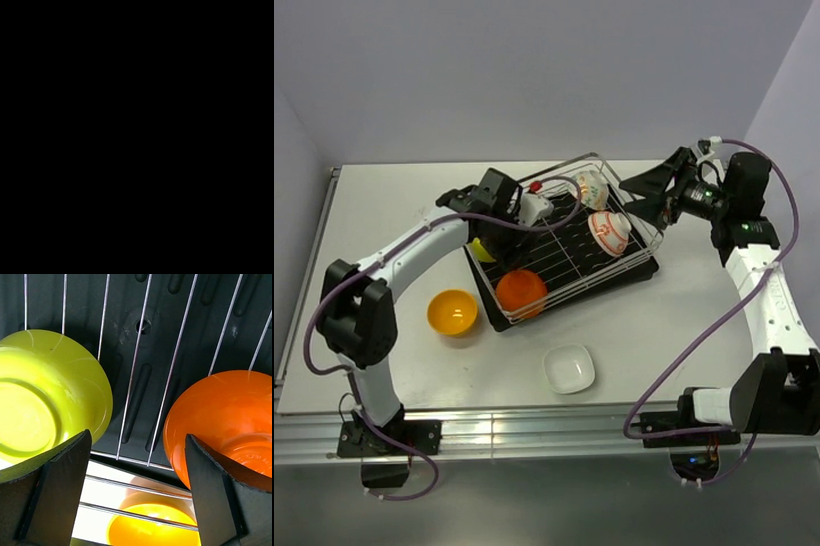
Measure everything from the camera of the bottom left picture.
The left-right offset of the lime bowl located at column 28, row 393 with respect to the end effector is 6.8cm left.
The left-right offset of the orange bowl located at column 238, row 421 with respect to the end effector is 6.4cm right.
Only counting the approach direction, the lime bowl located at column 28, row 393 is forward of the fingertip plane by 1.4cm.
